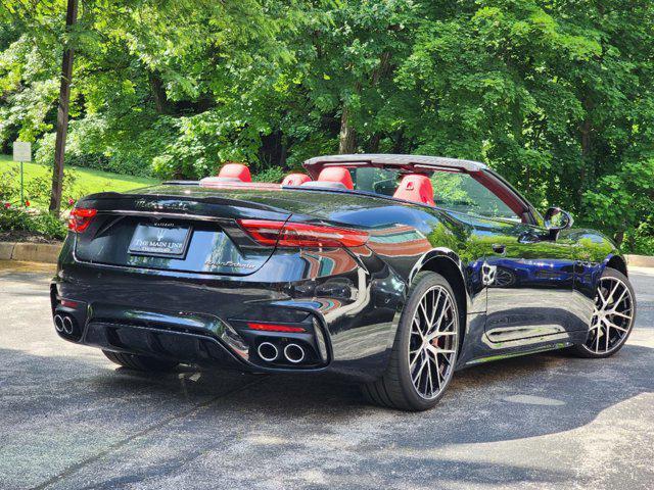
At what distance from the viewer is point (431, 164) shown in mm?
5770

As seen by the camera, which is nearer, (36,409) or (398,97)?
(36,409)

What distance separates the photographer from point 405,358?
183 inches

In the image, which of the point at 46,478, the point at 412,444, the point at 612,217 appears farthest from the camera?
the point at 612,217

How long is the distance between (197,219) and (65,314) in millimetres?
936

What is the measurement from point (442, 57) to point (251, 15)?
6.68 meters

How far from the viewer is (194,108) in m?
28.8

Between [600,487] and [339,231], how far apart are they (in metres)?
1.59

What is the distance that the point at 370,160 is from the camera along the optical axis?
6008mm

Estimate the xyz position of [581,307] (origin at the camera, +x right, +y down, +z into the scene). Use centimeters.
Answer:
(177, 44, 654)

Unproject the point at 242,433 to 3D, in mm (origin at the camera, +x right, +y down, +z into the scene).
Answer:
(-381, 853, 4270)

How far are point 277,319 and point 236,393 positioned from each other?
1020 millimetres

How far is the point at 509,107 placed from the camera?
20828 millimetres

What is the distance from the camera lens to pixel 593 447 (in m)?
4.28

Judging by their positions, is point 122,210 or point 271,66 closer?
point 122,210

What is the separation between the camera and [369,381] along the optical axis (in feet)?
15.2

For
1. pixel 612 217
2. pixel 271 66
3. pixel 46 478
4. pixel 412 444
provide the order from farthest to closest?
pixel 612 217 → pixel 271 66 → pixel 412 444 → pixel 46 478

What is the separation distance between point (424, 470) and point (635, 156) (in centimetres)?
2051

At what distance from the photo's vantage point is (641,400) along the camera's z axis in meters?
5.42

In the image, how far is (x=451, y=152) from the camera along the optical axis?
20.6 m

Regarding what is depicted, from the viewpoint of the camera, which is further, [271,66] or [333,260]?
[271,66]

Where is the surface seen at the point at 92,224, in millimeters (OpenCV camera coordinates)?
(-1202, -107, 4840)

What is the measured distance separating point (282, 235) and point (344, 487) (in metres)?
1.27
